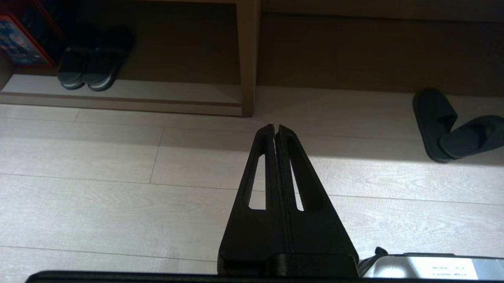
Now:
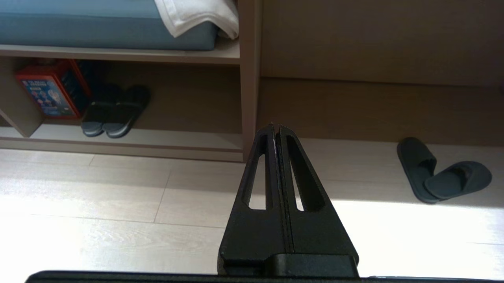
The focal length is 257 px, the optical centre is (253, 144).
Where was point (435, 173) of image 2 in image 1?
[452, 130]
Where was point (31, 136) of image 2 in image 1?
[4, 90]
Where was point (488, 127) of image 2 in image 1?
out of view
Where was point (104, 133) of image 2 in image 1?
[86, 86]
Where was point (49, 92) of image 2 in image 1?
[11, 36]
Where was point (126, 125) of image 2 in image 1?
[109, 76]
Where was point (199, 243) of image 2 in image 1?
[197, 204]
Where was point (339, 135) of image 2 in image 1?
[349, 85]
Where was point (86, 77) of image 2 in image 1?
[55, 16]
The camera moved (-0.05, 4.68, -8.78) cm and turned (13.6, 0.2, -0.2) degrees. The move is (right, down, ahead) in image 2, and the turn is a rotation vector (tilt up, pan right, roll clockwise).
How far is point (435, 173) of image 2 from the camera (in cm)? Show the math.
In image 1: (452, 130)
Lens distortion: small
With the camera's turn undone = (452, 130) rotated by (-13.6, -0.2, 0.2) degrees = (454, 192)
Parallax in x = 454 − 435 = 19 px
Pixels from centre = 454 − 253 = 201 px
Depth = (focal length × move right − pixels from centre × move ahead) / parallax = (257 × (-0.05) − 201 × (-8.78)) / 19 = (-12.85 − (-1764.78)) / 19 = 1751.93 / 19 = 92.2 cm
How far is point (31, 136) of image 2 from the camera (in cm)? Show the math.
In image 1: (4, 90)
Lens distortion: small
With the camera's turn undone = (4, 90) rotated by (-13.6, -0.2, 0.2) degrees = (8, 151)
Parallax in x = 8 − 31 = -23 px
Pixels from centre = 8 − 253 = -245 px
Depth = (focal length × move right − pixels from centre × move ahead) / parallax = (257 × (-0.05) − (-245) × (-8.78)) / (-23) = (-12.85 − 2151.1) / (-23) = -2163.95 / (-23) = 94.1 cm
